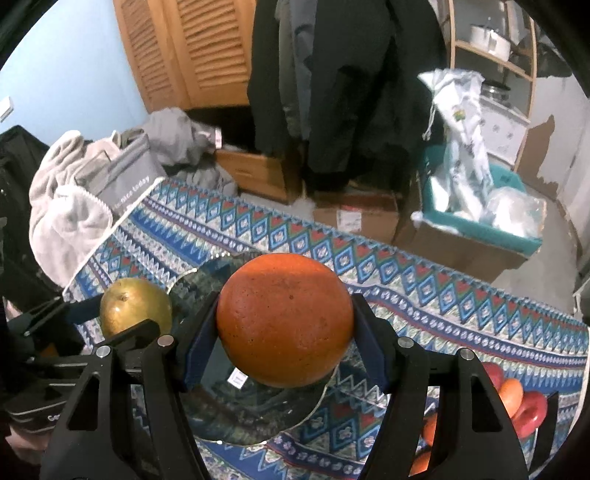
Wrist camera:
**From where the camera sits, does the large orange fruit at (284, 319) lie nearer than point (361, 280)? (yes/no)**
Yes

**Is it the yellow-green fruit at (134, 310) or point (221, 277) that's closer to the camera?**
The yellow-green fruit at (134, 310)

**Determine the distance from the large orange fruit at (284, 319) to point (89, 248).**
547 millimeters

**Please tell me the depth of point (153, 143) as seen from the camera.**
639 millimeters

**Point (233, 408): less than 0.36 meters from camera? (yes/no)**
Yes

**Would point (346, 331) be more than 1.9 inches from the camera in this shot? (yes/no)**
Yes

